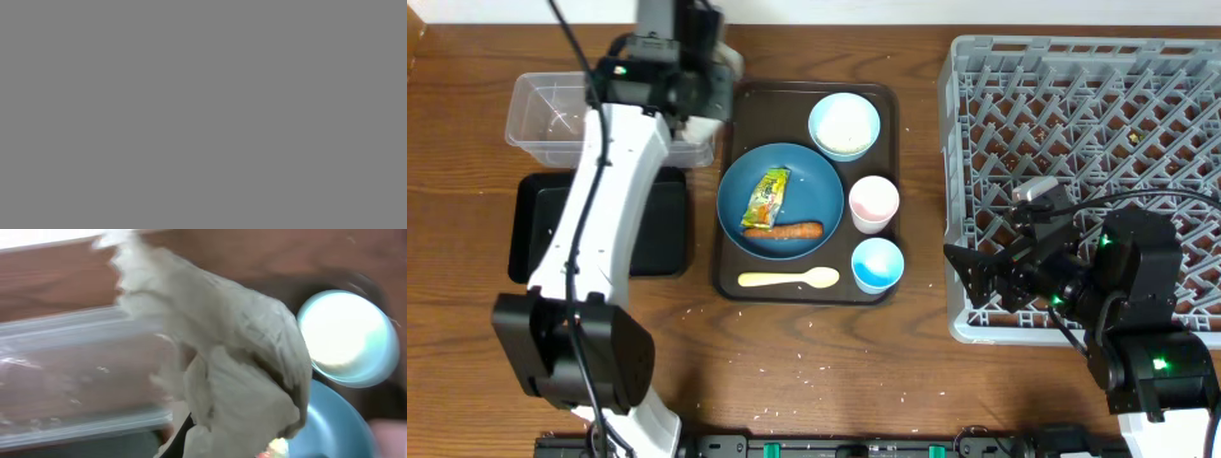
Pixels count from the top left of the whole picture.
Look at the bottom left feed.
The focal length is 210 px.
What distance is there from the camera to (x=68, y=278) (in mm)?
354

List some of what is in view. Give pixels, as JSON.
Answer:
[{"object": "crumpled napkin", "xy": [223, 357]}]

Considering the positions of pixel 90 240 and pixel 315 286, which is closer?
pixel 315 286

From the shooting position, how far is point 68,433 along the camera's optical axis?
0.30 m

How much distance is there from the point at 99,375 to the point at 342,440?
0.36 metres

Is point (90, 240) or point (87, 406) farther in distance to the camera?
point (90, 240)

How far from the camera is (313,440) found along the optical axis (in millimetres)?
285

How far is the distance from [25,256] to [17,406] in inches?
10.14

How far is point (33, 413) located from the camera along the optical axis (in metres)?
0.31

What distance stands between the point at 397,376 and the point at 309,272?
0.20 m

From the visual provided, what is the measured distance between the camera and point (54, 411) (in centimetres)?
31.2

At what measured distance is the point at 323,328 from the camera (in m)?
0.30

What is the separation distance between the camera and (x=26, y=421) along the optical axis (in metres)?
0.31

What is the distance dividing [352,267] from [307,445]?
288mm

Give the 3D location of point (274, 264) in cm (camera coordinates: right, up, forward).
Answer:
(11.5, 13.2, 34.2)

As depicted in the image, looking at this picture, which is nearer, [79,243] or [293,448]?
[293,448]

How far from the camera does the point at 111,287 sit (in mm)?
347

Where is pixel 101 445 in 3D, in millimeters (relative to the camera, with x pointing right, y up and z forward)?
(-152, -149, 300)
